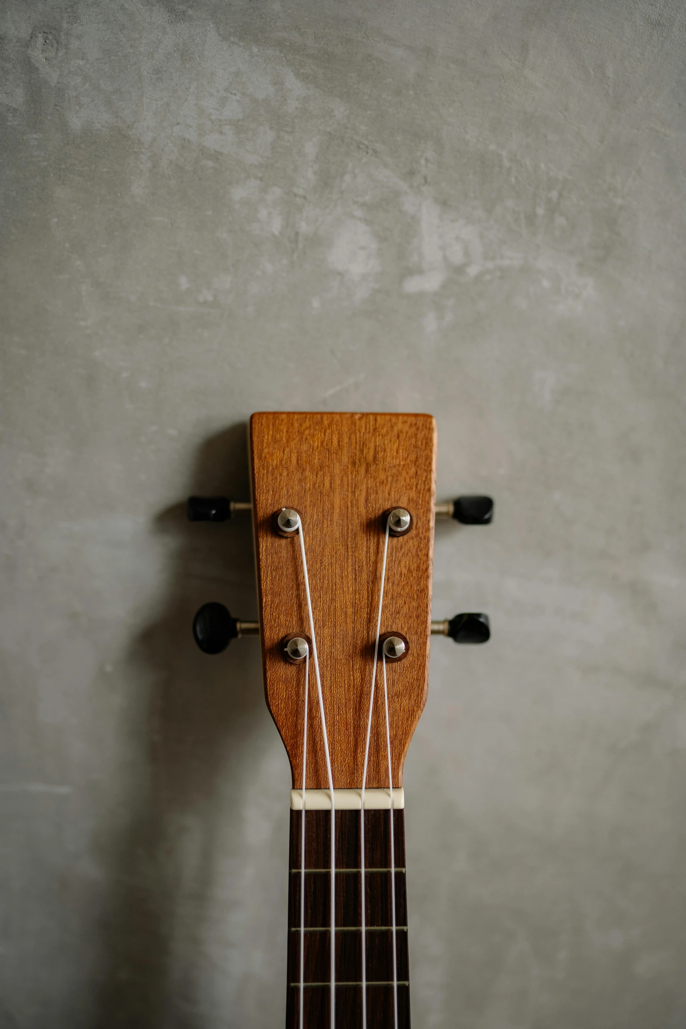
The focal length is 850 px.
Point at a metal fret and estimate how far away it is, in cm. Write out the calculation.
Location: (356, 984)
Opposite edges: (290, 984), (408, 982)
Apparent span = √((408 - 290)² + (984 - 982)²) = 118 px
Physical span ≈ 3.6 cm
Depth = focal length · physical span / apparent span = 850 · 3.6 / 118 = 25.9 cm
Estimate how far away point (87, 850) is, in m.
0.312
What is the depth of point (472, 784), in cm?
31.3
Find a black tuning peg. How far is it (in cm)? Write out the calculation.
Location: (219, 628)
Opposite edges: (193, 628), (258, 628)
Apparent span = 258 - 193 = 65 px
Physical span ≈ 2.2 cm
Depth = focal length · physical span / apparent span = 850 · 2.2 / 65 = 28.8 cm
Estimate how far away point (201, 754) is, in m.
0.310
